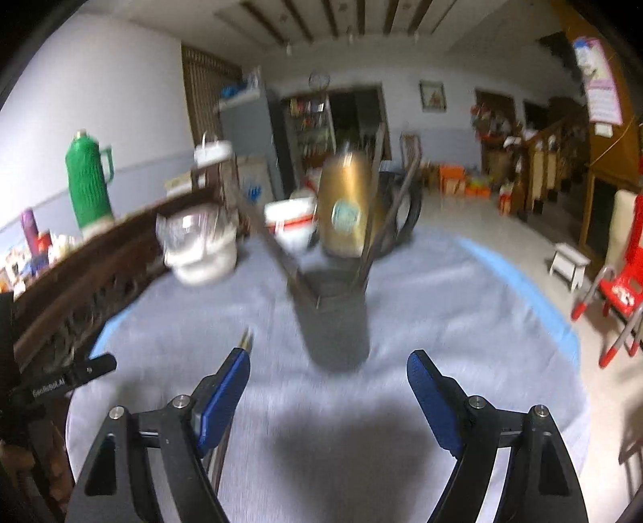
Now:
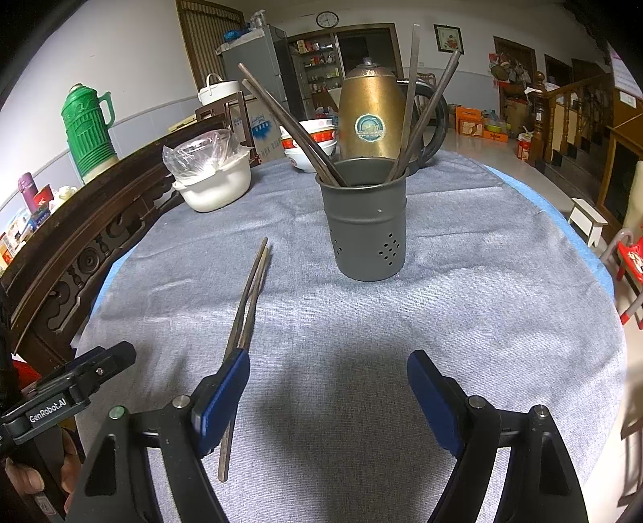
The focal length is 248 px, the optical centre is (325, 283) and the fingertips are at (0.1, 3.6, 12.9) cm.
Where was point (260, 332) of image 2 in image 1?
[240, 414]
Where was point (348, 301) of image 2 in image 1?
[315, 394]
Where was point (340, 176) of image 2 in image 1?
[308, 281]
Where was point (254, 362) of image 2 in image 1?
[236, 438]
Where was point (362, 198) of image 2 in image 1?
[326, 306]
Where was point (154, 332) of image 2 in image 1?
[147, 400]
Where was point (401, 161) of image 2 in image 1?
[363, 265]
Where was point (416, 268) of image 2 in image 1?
[378, 363]
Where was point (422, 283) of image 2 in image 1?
[382, 378]
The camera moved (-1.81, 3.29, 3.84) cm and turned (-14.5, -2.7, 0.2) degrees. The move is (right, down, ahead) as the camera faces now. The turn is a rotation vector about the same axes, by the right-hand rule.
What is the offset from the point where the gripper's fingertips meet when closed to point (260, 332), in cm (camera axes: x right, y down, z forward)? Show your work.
Same point in image 1: (240, 414)
Lens distortion: too large to triangulate
Estimated depth ~ 21.5 cm
Right of the camera ~ -5.9 cm
Down from the camera ~ 4.4 cm
From the fingertips = (right, down, depth) - fingertips = (-5.9, 4.4, 21.5) - (0.1, 3.6, 12.9) = (-6.0, 0.8, 8.6) cm
Would closing now pinch that exact spot? no
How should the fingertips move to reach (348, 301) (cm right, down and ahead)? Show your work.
Same point in image 1: (315, 394)
Lens distortion: too large to triangulate
Estimated depth ~ 22.0 cm
Right of the camera = (x - centre x) * depth / focal length = (348 - 325) * 22.0 / 248 = 2.0 cm
Down from the camera = (y - centre y) * depth / focal length = (301 - 283) * 22.0 / 248 = 1.6 cm
From the fingertips = (right, down, depth) - fingertips = (2.0, 1.6, 22.0) - (0.1, 3.6, 12.9) = (1.9, -2.0, 9.1) cm
Would closing now pinch that exact spot? no
